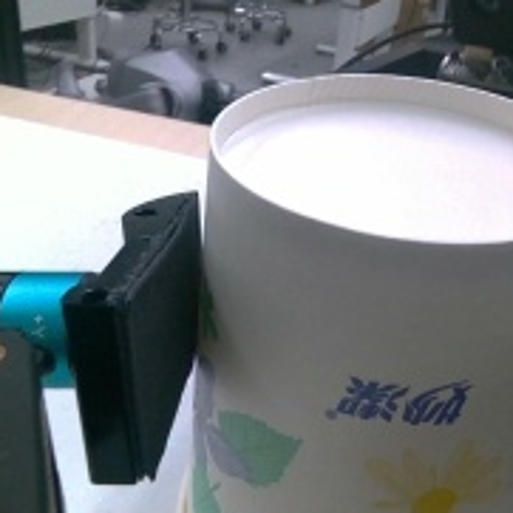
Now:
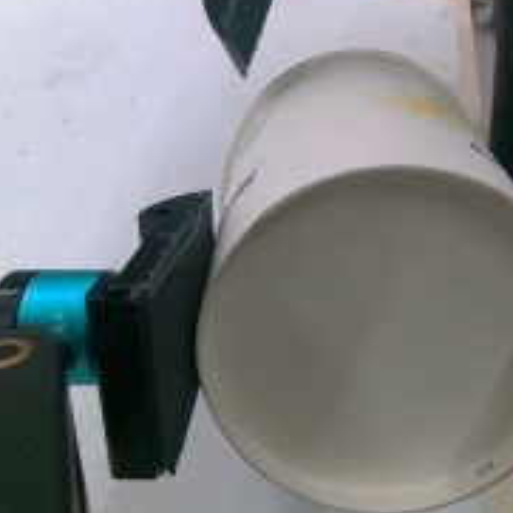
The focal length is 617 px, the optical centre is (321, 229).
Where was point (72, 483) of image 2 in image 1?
on the gripper
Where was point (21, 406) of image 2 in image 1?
on the gripper
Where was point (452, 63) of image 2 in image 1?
hidden
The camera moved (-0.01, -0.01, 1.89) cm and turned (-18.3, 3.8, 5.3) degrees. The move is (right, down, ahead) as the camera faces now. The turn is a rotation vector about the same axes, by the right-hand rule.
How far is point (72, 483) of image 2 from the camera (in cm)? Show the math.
Match in image 1: it moves with the camera, so can't triangulate
Estimated depth ≈ 5.2 cm
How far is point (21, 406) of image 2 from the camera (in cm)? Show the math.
Match in image 1: it moves with the camera, so can't triangulate
Estimated depth ≈ 6.0 cm
